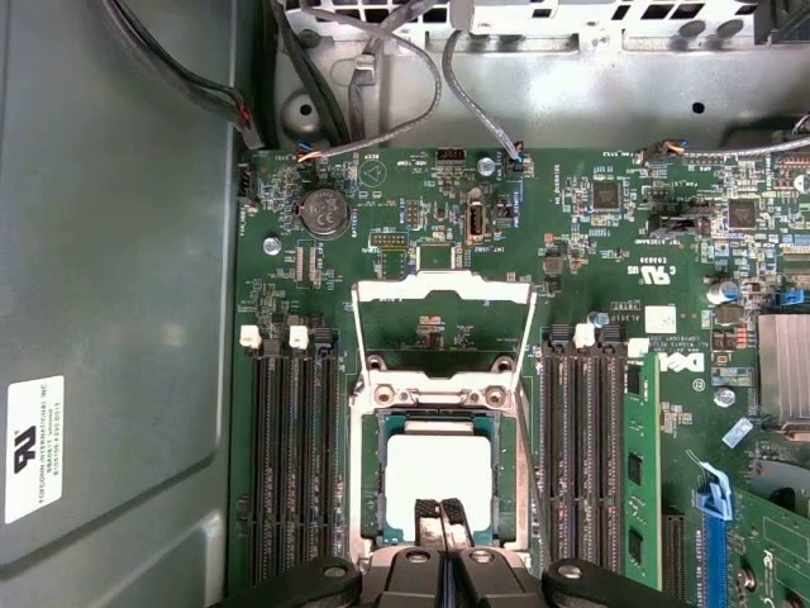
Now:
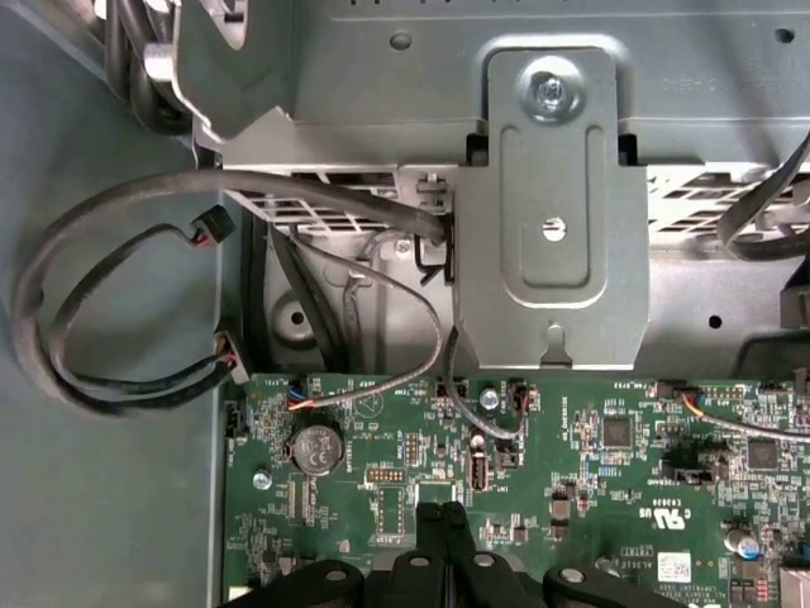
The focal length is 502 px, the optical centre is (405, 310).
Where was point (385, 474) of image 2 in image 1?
[388, 238]
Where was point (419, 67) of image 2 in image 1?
out of view
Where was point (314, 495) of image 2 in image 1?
[321, 260]
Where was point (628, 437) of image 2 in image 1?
[616, 200]
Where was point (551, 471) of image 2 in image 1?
[544, 233]
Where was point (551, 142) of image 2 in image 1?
out of view
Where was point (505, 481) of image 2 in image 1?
[501, 243]
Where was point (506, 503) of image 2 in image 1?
[503, 262]
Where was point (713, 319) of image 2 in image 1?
[696, 106]
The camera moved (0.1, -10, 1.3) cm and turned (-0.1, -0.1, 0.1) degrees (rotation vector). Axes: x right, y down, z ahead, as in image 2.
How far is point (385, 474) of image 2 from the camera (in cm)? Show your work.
Match in image 1: (388, 238)
Lens distortion: small
Corrected for the turn = (388, 238) rotated by (0.1, 0.1, -0.1) degrees = (389, 237)
Disparity in y = 237 - 474 = -237 px
Pixels from centre = 237 - 310 = -73 px
Depth = (focal length · move down - pixels from centre · move ahead) / disparity = (502 · (-10) - (-73) · 1.3) / (-237) = (-5020 - (-94.9)) / (-237) = -4925.1 / (-237) = 20.8 cm
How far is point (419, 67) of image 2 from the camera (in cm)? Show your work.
Match in image 1: out of view, so can't triangulate
Depth by eye ≈ 13.3 cm
